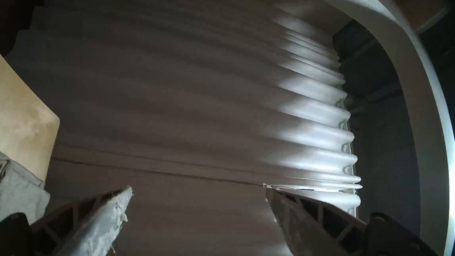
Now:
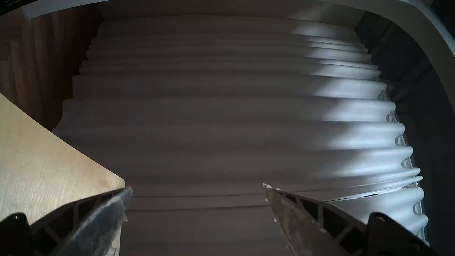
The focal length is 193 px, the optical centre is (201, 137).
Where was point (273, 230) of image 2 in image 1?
[210, 203]
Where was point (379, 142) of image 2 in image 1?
[326, 144]
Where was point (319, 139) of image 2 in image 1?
[271, 127]
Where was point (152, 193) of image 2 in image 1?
[93, 146]
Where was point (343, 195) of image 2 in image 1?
[281, 183]
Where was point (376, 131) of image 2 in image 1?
[326, 133]
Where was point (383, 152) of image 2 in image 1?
[327, 154]
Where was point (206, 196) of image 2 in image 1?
[150, 159]
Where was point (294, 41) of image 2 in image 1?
[273, 29]
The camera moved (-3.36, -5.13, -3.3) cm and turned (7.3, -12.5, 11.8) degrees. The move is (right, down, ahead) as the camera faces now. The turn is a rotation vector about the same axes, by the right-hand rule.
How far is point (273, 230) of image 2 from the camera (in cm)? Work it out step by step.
In image 1: (210, 203)
Lens distortion: small
Corrected for the turn = (210, 203) rotated by (-7.3, 12.5, -11.8) degrees = (272, 227)
Shift in y = 227 − 230 = -3 px, too small to triangulate
Depth ≈ 106.3 cm
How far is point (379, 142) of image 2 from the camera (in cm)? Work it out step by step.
In image 1: (326, 144)
Lens distortion: too large to triangulate
Depth ≈ 134.0 cm
